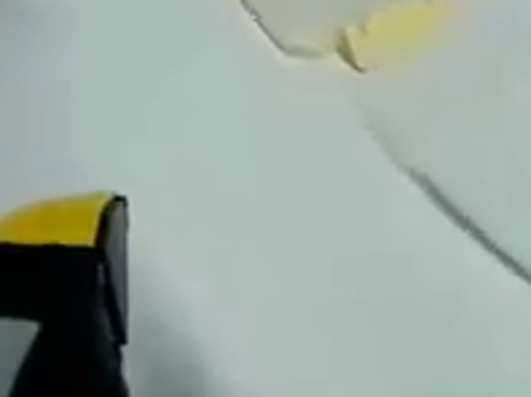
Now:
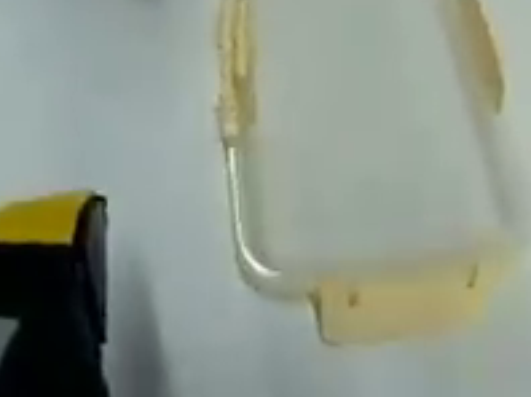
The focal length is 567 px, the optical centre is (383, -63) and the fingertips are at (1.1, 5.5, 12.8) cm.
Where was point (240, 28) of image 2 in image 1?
out of view
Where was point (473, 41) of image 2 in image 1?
out of view
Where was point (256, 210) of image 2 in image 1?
[267, 16]
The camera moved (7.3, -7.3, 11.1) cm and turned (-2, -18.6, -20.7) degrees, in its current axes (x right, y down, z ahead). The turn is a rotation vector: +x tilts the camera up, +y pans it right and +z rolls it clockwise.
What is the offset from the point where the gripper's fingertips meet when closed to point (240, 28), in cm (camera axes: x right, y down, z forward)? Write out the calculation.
Match in image 1: out of view, so can't triangulate
Depth by eye ~ 20.1 cm
Right of the camera ~ -5.3 cm
Down from the camera ~ 3.3 cm
Offset = (right, down, depth) - fingertips = (-5.3, 3.3, 20.1) - (1.1, 5.5, 12.8) = (-6.4, -2.2, 7.3) cm
Between the fingers? no
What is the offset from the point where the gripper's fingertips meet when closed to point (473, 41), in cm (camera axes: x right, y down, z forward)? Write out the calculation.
Match in image 1: out of view, so can't triangulate
Depth by eye ~ 23.3 cm
Right of the camera ~ 3.8 cm
Down from the camera ~ 4.4 cm
Offset = (right, down, depth) - fingertips = (3.8, 4.4, 23.3) - (1.1, 5.5, 12.8) = (2.7, -1.1, 10.5) cm
Between the fingers? no
